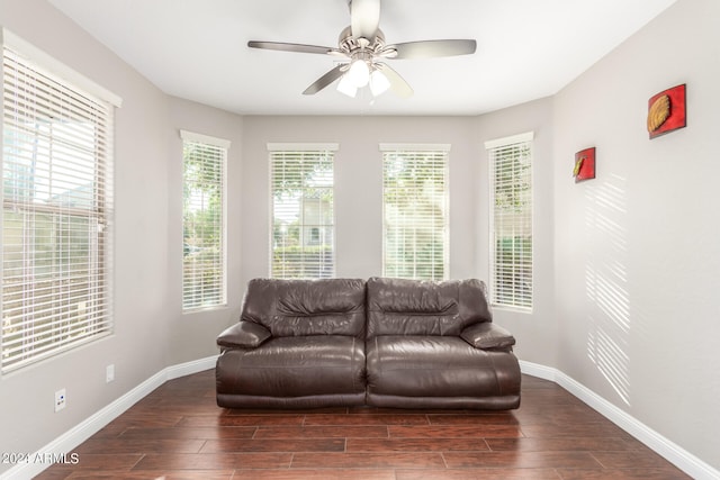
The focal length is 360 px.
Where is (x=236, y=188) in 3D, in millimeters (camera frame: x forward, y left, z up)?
(4230, 1434, 602)

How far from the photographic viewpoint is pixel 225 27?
2508mm

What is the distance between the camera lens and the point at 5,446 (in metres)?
1.95

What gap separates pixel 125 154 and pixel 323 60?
183cm

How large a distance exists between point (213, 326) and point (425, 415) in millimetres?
2476

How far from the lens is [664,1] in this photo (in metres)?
2.25

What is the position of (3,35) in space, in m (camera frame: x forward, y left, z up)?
(1.95, 1.91, 1.10)

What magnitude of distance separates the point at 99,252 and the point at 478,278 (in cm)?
370

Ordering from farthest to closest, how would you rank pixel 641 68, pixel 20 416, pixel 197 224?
pixel 197 224 > pixel 641 68 > pixel 20 416

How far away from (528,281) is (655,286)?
4.80 ft

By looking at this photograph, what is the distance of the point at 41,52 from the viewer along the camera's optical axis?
2.19 m

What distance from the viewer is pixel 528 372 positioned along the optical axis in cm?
380

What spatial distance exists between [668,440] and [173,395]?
373 centimetres

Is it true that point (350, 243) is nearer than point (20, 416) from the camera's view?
No

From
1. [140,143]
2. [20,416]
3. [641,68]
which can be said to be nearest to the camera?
[20,416]

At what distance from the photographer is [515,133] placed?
3936 millimetres

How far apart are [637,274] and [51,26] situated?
4.21 metres

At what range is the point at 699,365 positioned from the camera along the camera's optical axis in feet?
6.84

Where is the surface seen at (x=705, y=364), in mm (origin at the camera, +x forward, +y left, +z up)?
(2045, -1947, -703)

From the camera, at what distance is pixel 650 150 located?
96.4 inches

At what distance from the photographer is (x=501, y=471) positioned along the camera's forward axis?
214 cm

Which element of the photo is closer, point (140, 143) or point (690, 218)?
point (690, 218)
